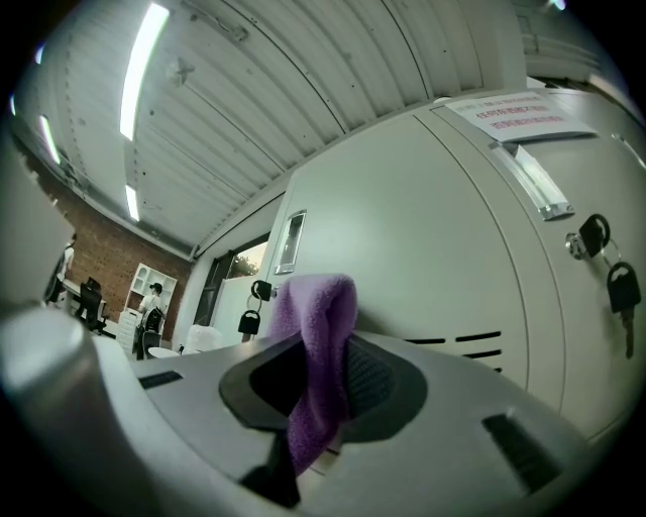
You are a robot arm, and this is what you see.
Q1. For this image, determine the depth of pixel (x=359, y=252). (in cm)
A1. 14.2

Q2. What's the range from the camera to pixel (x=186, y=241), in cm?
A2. 326.9

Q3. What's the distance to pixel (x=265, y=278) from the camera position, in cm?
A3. 21.7

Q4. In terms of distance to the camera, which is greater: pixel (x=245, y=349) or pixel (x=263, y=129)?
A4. pixel (x=263, y=129)

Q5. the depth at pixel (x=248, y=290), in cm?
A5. 174.7

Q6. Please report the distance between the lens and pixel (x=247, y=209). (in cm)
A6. 176.9

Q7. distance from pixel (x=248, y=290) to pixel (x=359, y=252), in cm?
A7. 192.5

